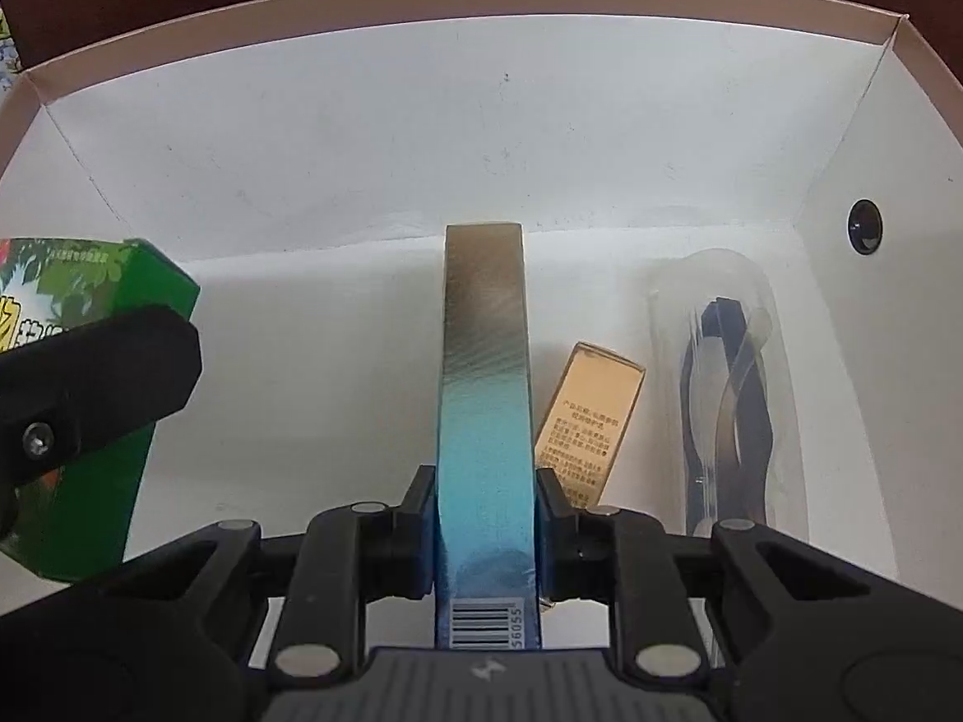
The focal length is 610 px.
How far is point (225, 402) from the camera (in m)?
0.21
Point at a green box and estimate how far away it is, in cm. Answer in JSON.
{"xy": [75, 280], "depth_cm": 8.7}
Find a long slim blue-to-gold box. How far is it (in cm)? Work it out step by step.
Position in the image: (485, 377)
Endpoints: (437, 439), (531, 436)
Size in pixels = √((531 - 437)² + (439 - 436)²) = 94 px
Actual size ≈ 2.0 cm
Distance = focal length × actual size / size in pixels = 610 × 2.0 / 94 = 13.0 cm
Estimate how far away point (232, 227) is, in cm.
22.4
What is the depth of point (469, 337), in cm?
14.1
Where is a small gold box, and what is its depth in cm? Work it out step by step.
Position in the image: (588, 418)
Endpoints: (548, 411), (622, 439)
Size in pixels = √((622 - 548)² + (439 - 411)²) = 79 px
Actual size ≈ 2.4 cm
Distance = focal length × actual size / size in pixels = 610 × 2.4 / 79 = 18.5 cm
